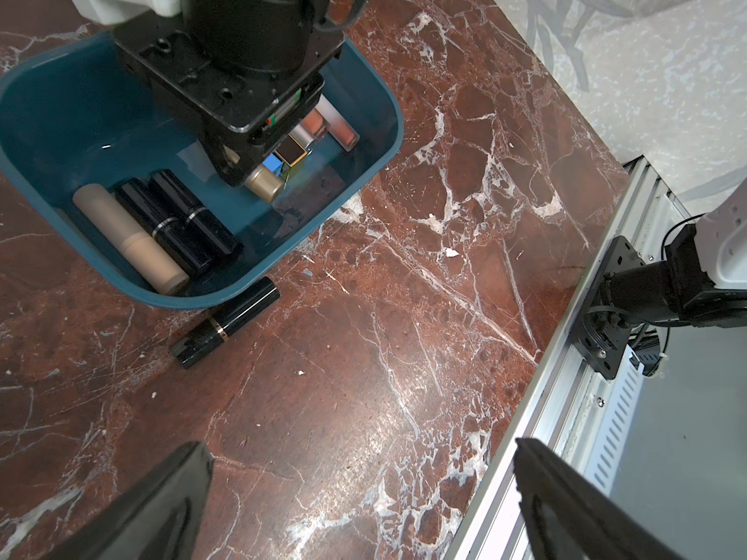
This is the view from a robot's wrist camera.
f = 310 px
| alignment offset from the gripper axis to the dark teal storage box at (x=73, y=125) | Left 188 millimetres, then up 79 millimetres |
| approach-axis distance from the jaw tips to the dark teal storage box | 164 millimetres |
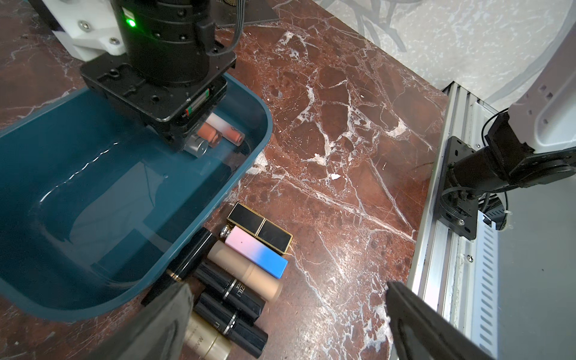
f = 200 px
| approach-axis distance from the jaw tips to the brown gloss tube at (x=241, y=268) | 86 millimetres |
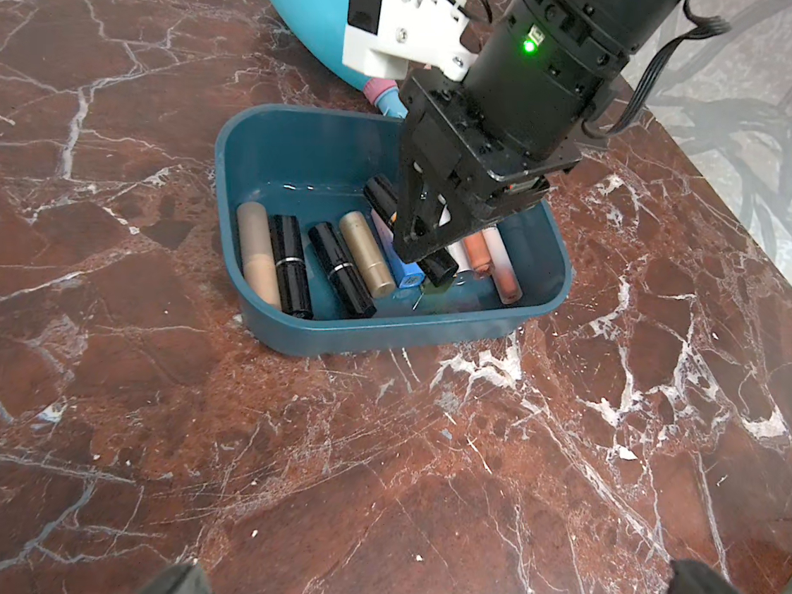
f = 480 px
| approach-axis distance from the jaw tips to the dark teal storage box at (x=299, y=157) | 310 millimetres |
